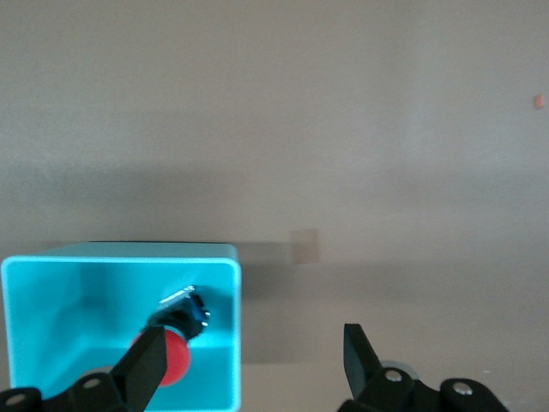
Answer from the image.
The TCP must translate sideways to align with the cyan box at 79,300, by 148 millimetres to the left.
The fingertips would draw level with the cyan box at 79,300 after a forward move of 98 millimetres.
